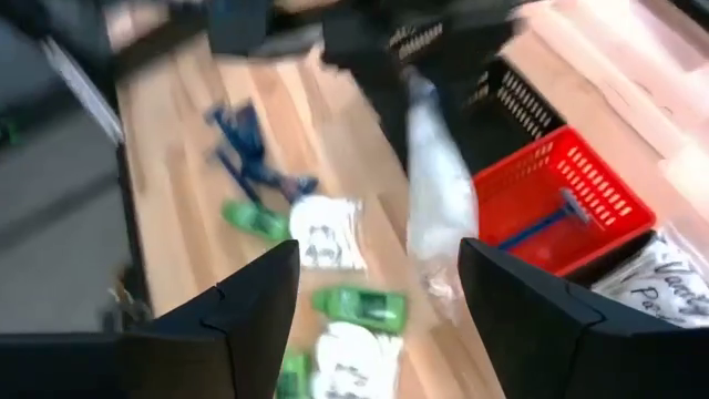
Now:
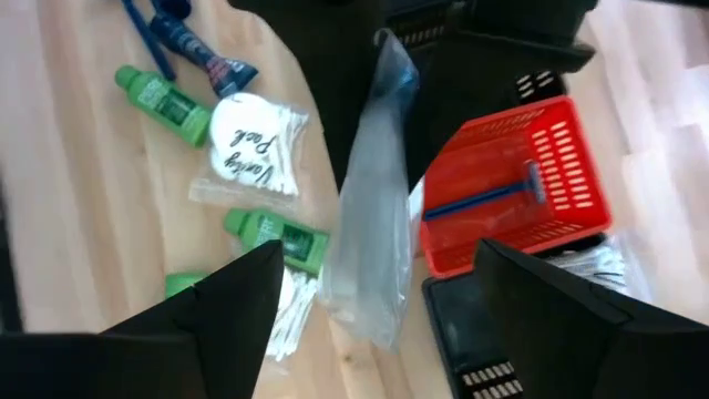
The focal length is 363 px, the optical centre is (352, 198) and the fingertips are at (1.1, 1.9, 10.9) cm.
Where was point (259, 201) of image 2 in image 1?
[337, 278]
